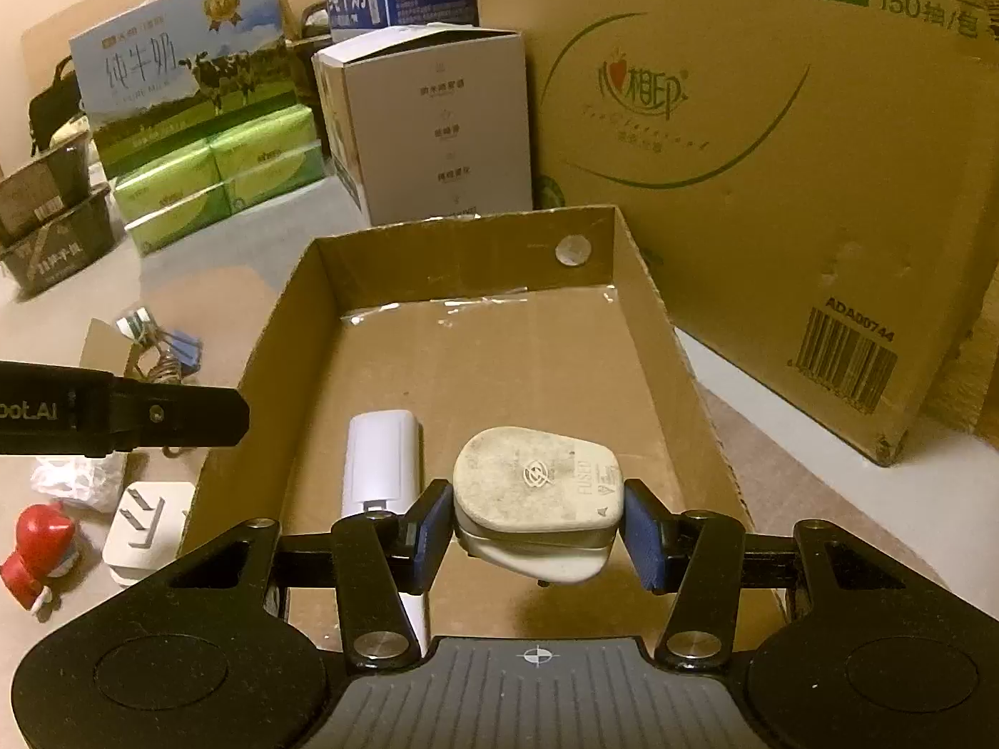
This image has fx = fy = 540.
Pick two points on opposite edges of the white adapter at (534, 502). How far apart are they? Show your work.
Physical span: about 3.6 cm
Opposite edges: (518, 571), (552, 434)
Span in pixels = sqrt((552 - 518)^2 + (571 - 434)^2) = 141 px
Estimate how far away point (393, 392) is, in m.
0.315
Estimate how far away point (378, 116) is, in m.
0.315
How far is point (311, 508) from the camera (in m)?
0.254
